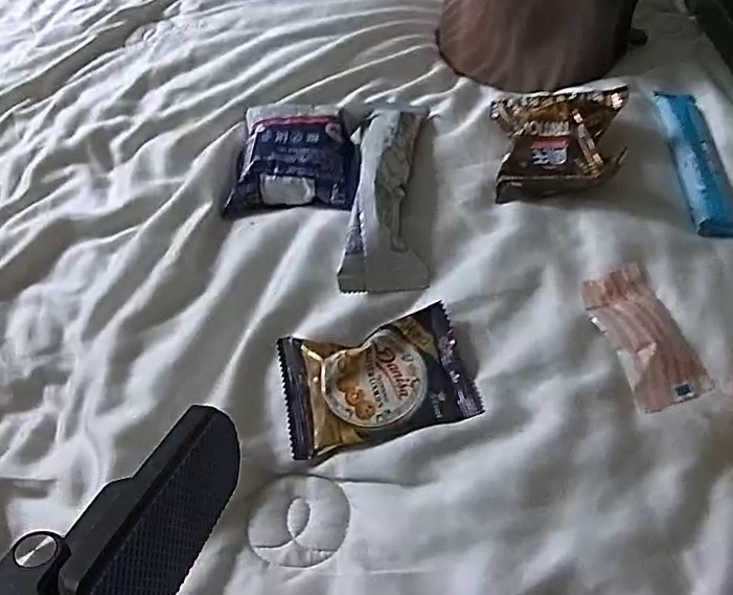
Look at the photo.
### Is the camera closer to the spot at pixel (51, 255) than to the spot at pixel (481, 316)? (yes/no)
no

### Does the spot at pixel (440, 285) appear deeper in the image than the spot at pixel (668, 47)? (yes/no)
no

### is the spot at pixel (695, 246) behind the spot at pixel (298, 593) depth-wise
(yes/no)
yes

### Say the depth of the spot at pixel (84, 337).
About 34.7 cm.

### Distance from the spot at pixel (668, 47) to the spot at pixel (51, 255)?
It's about 49.6 cm.

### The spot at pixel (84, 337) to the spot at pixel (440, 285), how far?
They're about 20.6 cm apart.

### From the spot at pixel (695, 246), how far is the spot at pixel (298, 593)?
The distance is about 28.2 cm.

